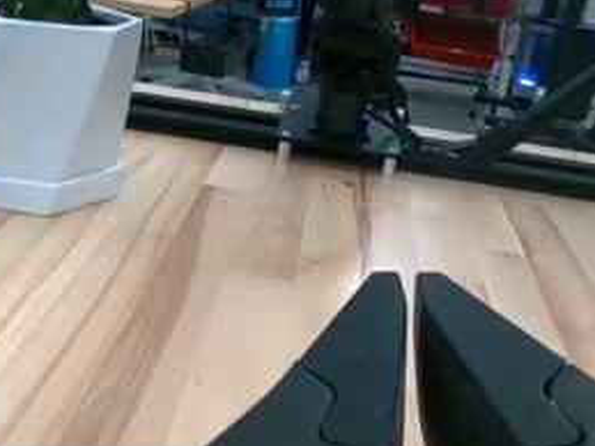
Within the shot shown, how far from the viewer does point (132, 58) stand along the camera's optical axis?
568mm

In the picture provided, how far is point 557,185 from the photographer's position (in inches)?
30.30

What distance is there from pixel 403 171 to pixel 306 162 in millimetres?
101

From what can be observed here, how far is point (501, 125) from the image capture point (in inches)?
29.61

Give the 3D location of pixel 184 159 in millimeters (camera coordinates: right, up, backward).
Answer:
(-106, 61, -714)

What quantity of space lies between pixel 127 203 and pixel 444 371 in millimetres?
537

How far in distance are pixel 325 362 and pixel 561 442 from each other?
25mm

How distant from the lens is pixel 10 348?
0.41 meters

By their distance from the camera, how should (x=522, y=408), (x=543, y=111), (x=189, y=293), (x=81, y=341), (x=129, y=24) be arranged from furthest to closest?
1. (x=543, y=111)
2. (x=129, y=24)
3. (x=189, y=293)
4. (x=81, y=341)
5. (x=522, y=408)

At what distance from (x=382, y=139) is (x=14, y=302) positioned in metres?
0.43

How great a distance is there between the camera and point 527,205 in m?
0.72

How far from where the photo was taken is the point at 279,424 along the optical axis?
0.07m

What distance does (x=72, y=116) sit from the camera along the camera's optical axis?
542mm

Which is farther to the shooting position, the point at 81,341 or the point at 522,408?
the point at 81,341

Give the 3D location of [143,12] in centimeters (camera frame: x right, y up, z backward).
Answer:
(-38.3, 52.8, -186.0)

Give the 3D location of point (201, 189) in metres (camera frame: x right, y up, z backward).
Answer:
(-0.082, 0.030, -0.647)

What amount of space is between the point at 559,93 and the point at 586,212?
0.405 feet

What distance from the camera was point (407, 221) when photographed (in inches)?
25.30

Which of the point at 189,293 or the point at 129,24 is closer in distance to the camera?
the point at 189,293

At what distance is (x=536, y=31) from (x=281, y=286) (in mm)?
4054

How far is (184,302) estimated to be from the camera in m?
0.47

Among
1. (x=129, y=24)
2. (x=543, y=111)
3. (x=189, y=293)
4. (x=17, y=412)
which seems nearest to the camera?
(x=17, y=412)
